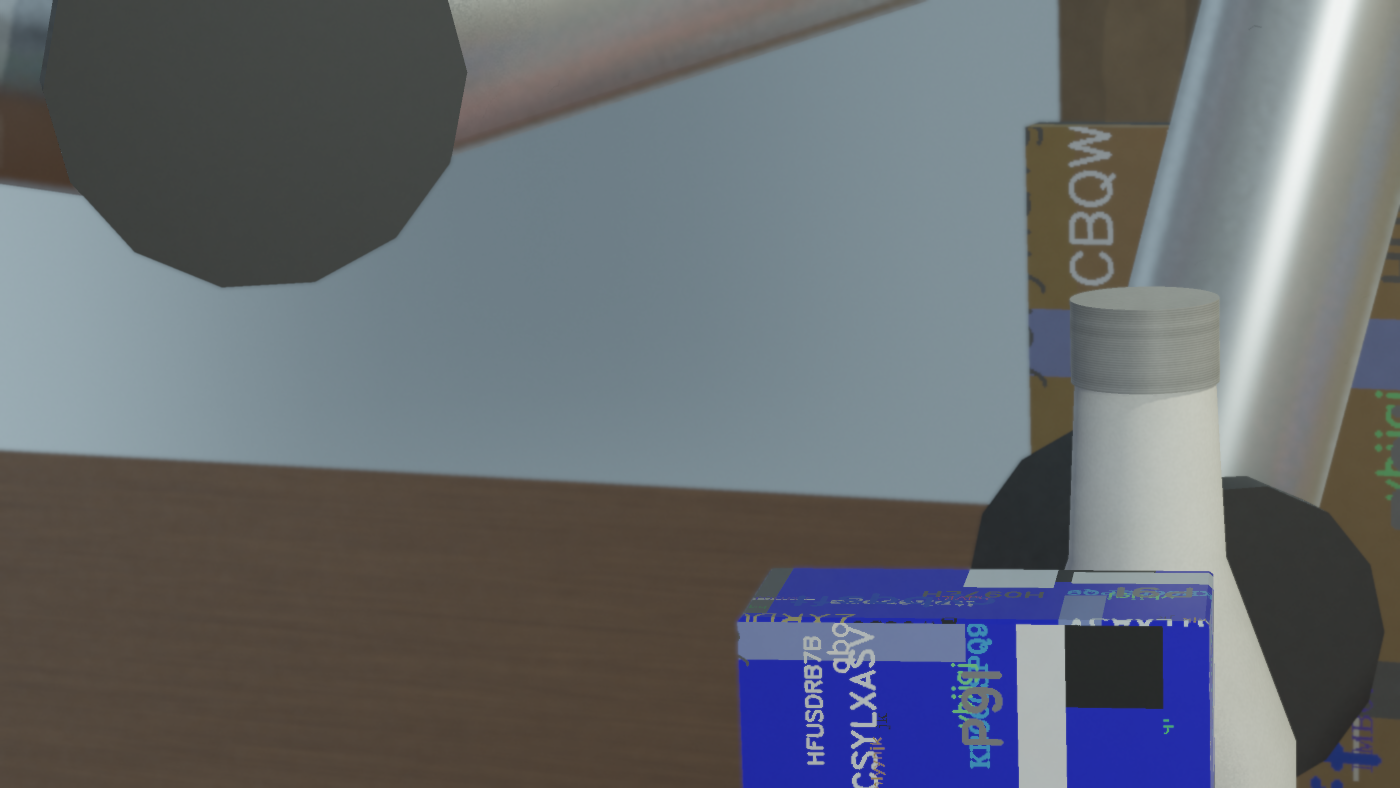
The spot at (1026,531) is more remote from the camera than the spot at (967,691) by 262 mm.
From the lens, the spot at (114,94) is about 624 mm away.
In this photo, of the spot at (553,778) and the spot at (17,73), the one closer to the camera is the spot at (17,73).
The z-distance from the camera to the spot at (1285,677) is 815 mm.
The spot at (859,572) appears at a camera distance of 626 mm.
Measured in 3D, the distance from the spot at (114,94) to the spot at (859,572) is 172 mm.
